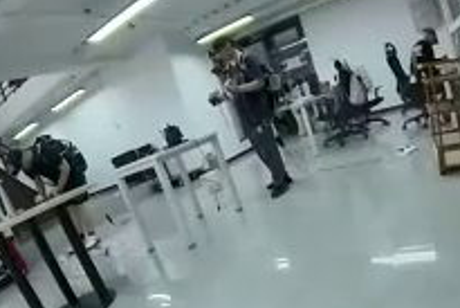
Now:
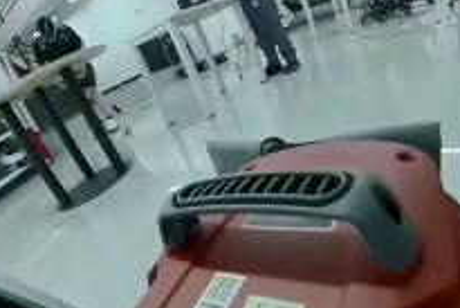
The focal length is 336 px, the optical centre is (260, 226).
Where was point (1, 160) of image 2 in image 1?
out of view
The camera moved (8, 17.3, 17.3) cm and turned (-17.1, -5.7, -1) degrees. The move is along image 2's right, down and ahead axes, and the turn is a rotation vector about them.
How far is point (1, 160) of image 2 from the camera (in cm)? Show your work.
In image 1: out of view, so can't triangulate
Depth by eye ≈ 337.4 cm
